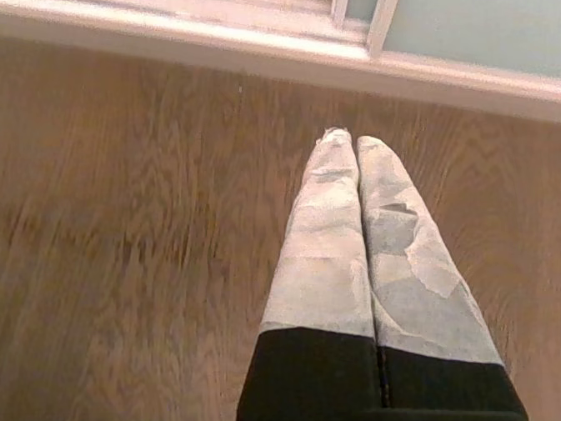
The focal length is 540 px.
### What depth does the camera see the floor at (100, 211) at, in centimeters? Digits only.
70.2

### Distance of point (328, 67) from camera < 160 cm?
yes

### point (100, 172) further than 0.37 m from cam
yes

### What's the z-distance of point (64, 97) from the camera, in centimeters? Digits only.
74.4

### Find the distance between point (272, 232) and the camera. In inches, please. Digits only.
27.6

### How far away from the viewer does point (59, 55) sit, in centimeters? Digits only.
76.2

